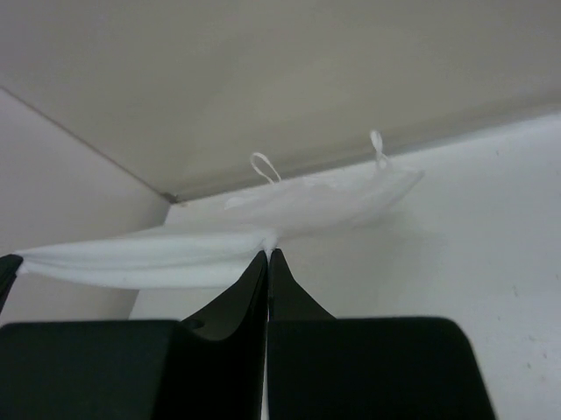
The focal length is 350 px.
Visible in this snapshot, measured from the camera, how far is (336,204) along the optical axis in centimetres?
59.9

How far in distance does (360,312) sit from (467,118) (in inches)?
13.57

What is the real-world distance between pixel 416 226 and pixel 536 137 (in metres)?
0.20

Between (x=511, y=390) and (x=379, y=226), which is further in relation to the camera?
(x=379, y=226)

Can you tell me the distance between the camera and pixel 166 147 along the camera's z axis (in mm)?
766

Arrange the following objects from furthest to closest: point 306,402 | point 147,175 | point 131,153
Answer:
point 147,175
point 131,153
point 306,402

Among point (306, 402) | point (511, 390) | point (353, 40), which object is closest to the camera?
point (306, 402)

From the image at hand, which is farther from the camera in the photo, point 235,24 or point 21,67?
point 21,67

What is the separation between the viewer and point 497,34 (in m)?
0.41

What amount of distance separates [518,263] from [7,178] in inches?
35.56

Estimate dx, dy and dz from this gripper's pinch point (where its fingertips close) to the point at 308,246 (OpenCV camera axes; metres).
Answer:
(0.051, 0.039, 0.461)

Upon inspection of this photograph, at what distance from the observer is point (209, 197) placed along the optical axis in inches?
33.77

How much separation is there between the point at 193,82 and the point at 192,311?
17.11 inches

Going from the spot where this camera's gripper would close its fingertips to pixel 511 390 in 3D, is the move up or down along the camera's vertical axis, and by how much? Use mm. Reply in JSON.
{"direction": "down", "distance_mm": 171}

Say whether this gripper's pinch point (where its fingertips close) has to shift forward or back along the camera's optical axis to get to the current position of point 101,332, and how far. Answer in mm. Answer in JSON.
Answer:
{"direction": "back", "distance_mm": 116}

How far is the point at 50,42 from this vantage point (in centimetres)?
55.3

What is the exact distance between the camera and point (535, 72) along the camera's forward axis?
0.45 m

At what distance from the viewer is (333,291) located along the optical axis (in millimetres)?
538

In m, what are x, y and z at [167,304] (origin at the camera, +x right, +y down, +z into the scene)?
(-0.248, 0.198, 0.746)

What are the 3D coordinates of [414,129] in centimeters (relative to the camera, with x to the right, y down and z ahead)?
(22.2, -14.0, 57.7)

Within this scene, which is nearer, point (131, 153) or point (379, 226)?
point (379, 226)

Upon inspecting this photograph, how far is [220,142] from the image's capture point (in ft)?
2.33

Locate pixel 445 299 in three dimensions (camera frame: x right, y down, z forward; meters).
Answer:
(0.212, 0.112, 0.443)

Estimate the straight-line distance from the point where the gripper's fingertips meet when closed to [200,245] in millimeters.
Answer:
88

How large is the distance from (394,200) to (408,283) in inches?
5.23

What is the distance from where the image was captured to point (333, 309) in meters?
0.52

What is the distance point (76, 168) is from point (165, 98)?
35.8cm
